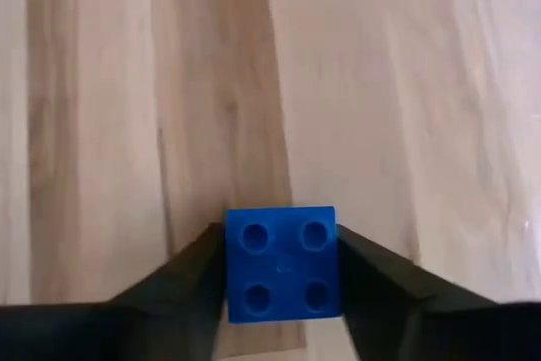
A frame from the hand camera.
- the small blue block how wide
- 2.9 centimeters
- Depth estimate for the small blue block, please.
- 8.7 centimeters
